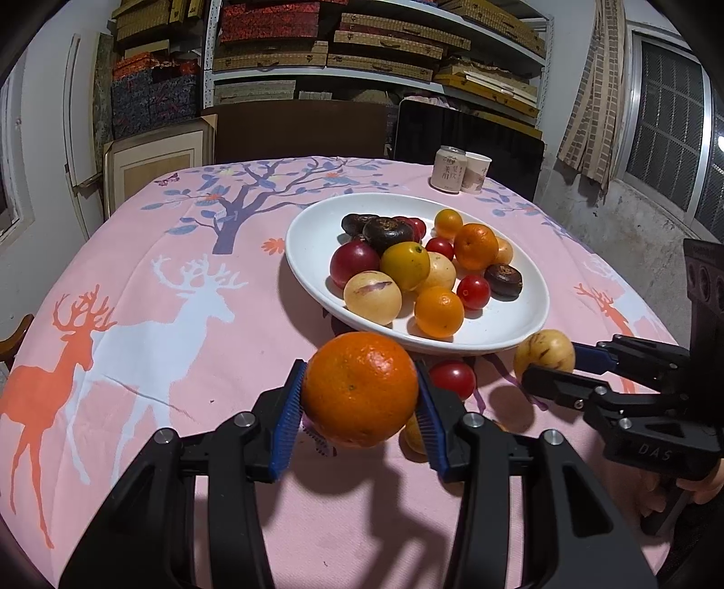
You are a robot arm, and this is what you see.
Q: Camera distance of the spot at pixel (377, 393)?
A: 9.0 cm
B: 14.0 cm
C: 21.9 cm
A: A
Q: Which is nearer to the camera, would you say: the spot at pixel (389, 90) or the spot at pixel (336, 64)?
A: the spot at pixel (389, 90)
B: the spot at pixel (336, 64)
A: B
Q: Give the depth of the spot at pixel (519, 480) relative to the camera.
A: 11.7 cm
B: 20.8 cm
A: A
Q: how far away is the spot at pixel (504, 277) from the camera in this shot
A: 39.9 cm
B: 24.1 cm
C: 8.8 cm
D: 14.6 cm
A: B
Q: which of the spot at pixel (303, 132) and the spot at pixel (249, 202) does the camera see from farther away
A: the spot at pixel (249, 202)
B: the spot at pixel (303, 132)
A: B
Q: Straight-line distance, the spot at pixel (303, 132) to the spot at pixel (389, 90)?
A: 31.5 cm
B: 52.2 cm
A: B
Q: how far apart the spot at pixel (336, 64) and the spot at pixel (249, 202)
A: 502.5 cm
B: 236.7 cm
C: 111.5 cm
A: C
